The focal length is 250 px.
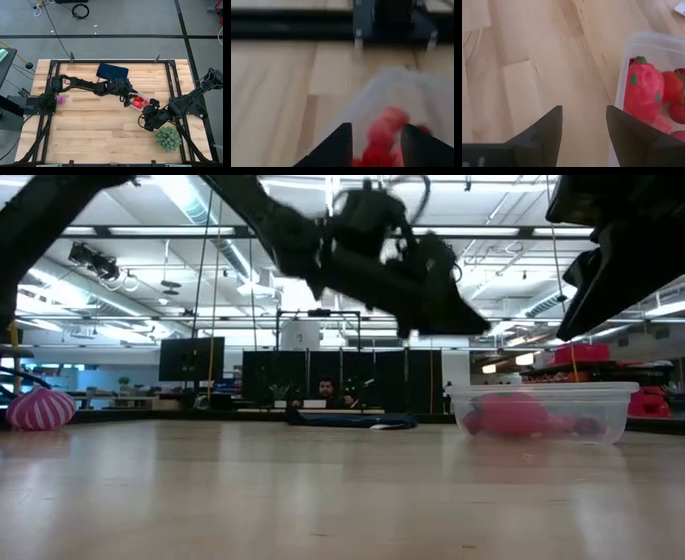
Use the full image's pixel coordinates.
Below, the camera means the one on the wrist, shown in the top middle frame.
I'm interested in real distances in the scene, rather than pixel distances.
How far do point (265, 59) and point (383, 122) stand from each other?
209 mm

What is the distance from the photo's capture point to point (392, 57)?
14.11 inches

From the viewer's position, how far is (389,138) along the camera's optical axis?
0.704ft

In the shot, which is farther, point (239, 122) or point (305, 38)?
point (305, 38)

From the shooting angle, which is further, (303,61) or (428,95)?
(303,61)

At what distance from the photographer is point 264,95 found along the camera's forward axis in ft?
0.991

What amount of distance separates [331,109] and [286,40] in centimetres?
17.1

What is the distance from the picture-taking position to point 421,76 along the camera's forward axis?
324 mm

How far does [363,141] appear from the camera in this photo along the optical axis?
0.783ft

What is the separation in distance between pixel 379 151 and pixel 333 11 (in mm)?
298

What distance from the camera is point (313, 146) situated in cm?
24.3

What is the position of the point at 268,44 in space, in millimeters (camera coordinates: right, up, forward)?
(-114, 60, 389)

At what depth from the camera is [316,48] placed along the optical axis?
1.245 feet

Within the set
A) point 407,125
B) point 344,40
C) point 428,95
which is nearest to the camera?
point 407,125

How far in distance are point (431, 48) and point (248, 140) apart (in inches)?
11.05

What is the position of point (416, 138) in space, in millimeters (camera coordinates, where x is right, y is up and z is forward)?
(26, -20, 87)

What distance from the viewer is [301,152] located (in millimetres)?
239
